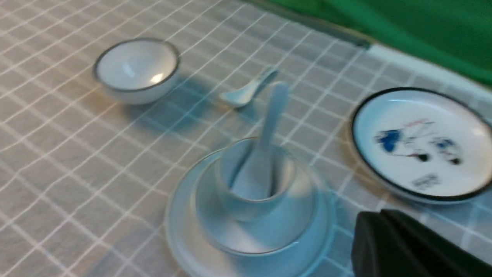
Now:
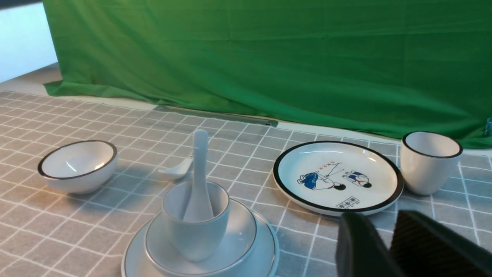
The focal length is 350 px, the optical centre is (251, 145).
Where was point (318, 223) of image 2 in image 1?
[383, 199]
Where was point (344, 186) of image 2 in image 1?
[427, 157]
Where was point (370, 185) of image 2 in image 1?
[461, 162]
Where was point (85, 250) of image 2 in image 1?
[133, 177]
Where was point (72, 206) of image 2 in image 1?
[126, 118]
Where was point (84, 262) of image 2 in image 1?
[131, 193]
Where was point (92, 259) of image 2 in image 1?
[138, 190]
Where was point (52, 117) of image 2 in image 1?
out of view
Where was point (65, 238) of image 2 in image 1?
[114, 157]
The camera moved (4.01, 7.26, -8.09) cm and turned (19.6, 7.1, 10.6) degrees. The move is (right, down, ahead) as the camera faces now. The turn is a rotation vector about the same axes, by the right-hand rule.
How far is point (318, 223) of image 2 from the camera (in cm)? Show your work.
In image 1: (383, 199)
Lens distortion: small
Without the rotation = (383, 199) rotated by (-19.6, -7.1, -10.6) degrees = (366, 304)
Shift in y = 304 − 223 = 81 px
Pixels from centre = 304 − 145 = 159 px
Depth = (focal length × move down − pixels from centre × move ahead) / shift = (350 × 7.26 − 159 × (-8.09)) / 81 = (2541 − (-1286.31)) / 81 = 3827.31 / 81 = 47.3 cm
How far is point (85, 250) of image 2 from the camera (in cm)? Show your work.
In image 1: (133, 177)
Lens distortion: small
Without the rotation = (133, 177) rotated by (-19.6, -7.1, -10.6) degrees = (87, 343)
Shift in y = 343 − 250 = 93 px
Pixels from centre = 343 − 145 = 198 px
Depth = (focal length × move down − pixels from centre × move ahead) / shift = (350 × 7.26 − 198 × (-8.09)) / 93 = (2541 − (-1601.82)) / 93 = 4142.82 / 93 = 44.5 cm
